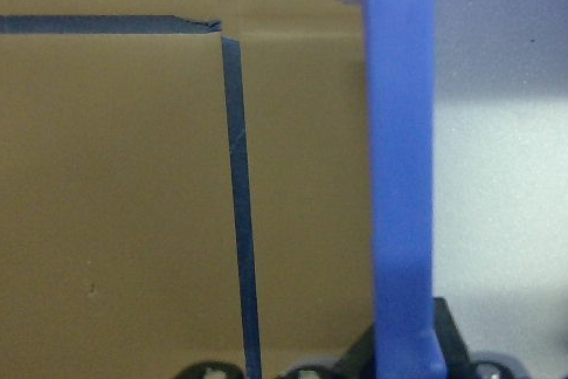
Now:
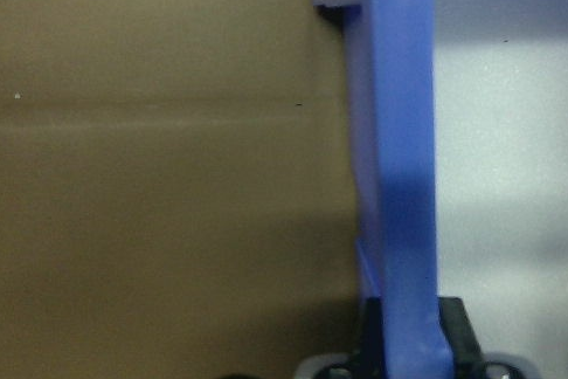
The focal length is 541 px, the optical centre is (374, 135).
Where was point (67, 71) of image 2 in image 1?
out of view
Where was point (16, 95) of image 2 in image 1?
out of view
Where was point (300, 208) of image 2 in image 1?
out of view
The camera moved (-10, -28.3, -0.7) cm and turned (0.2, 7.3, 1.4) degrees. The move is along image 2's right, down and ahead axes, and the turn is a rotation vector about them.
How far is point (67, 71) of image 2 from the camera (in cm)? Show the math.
Same point in image 1: out of view, so can't triangulate
Estimated depth ≈ 21.4 cm
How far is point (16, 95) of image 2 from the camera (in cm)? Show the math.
Same point in image 1: out of view, so can't triangulate
Estimated depth ≈ 21.3 cm
